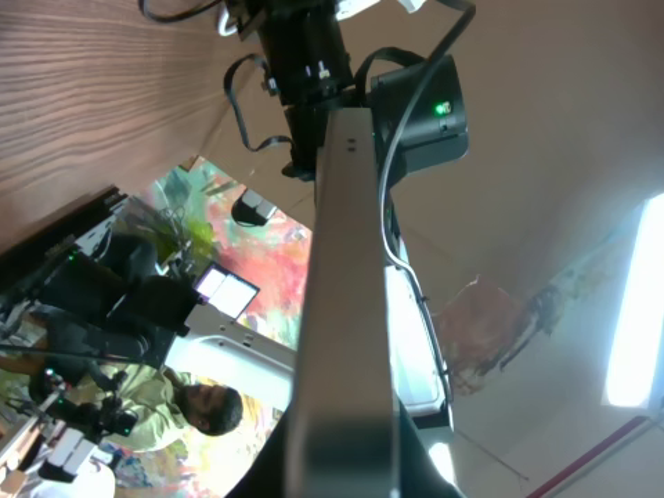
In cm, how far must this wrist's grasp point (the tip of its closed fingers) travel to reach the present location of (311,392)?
3.6

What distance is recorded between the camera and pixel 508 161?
2.911 ft

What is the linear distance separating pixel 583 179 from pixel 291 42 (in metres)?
0.806

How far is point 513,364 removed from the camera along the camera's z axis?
10.125 ft

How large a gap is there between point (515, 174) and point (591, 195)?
17.0 centimetres

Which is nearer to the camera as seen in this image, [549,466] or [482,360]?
[549,466]

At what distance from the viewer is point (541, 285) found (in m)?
1.023

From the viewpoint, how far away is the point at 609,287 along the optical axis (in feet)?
9.047

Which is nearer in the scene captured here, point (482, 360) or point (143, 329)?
point (143, 329)

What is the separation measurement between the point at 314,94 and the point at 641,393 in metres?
2.169

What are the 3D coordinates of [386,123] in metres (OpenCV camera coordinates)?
(0.037, -0.085, 0.305)

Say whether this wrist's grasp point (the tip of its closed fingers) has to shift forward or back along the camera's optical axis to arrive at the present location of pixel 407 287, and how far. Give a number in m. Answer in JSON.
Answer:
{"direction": "forward", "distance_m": 0.277}

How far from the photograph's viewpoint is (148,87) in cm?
43.6

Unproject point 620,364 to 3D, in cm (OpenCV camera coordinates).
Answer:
(131.6, 52.7, 199.3)

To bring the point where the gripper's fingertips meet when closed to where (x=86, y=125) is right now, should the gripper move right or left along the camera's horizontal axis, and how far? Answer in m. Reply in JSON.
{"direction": "left", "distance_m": 0.202}

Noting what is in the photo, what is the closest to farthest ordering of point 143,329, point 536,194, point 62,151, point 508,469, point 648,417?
1. point 62,151
2. point 143,329
3. point 536,194
4. point 648,417
5. point 508,469

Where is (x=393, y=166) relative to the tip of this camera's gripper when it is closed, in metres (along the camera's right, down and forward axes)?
(0.043, -0.093, 0.227)

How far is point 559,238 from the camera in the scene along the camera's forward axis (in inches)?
37.78

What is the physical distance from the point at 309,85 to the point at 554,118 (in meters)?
0.712

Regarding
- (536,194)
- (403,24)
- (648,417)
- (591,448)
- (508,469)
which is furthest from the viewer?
(508,469)

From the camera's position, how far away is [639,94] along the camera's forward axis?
81.7cm

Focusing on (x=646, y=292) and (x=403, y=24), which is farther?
(x=646, y=292)

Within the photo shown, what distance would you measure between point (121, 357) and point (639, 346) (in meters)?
2.202

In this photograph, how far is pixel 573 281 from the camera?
9.114 feet

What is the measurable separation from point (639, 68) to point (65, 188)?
937 mm

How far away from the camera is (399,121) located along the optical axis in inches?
11.66

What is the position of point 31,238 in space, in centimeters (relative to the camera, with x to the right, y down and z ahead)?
(-28.2, -1.0, 42.5)
